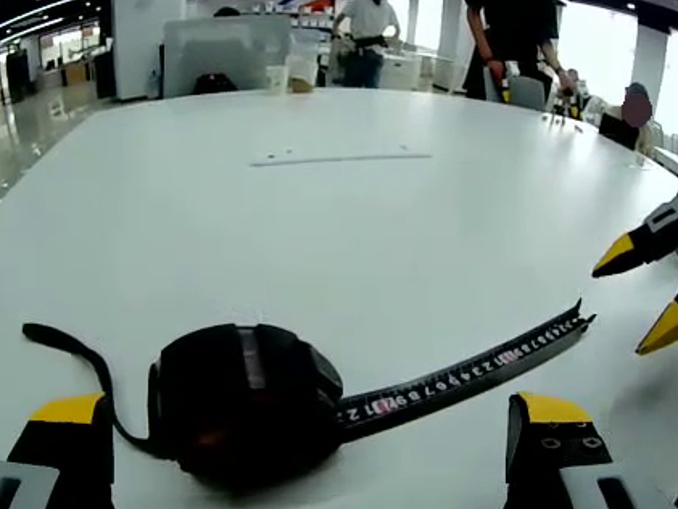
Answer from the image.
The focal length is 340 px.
What depth would a depth sensor at the camera report for the case at column 245, row 400?
Answer: Roughly 0.108m from the viewpoint.
What depth would a depth sensor at the camera report for the surface at column 157, row 455?
Answer: Roughly 0.150m from the viewpoint.
What depth would a depth sensor at the camera report for the surface at column 319, row 5?
Answer: Roughly 4.871m from the viewpoint.
What depth would a depth sensor at the camera report for the surface at column 248, row 157?
Answer: Roughly 0.494m from the viewpoint.
What depth would a depth sensor at the camera report for the surface at column 551, row 165?
Answer: Roughly 0.639m from the viewpoint.
